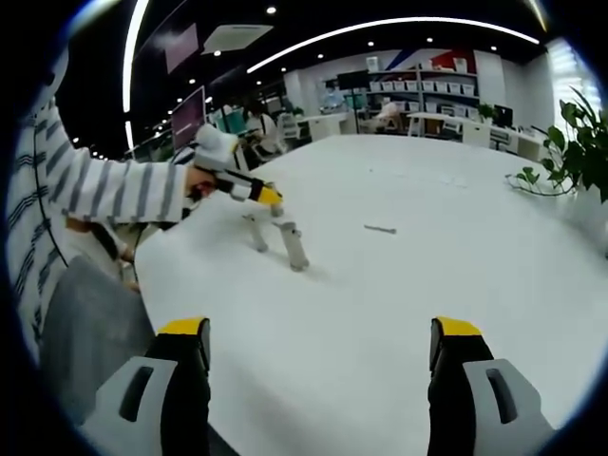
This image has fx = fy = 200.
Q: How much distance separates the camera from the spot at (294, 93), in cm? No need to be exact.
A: About 498 cm.
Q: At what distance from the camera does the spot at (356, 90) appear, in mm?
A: 3801 mm or so.
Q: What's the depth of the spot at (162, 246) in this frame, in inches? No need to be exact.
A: 16 in.
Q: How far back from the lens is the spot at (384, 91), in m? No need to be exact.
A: Its depth is about 4.00 m.
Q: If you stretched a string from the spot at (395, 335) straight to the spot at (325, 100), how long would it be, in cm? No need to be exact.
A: The distance is about 585 cm.
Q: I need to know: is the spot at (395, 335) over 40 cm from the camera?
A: no
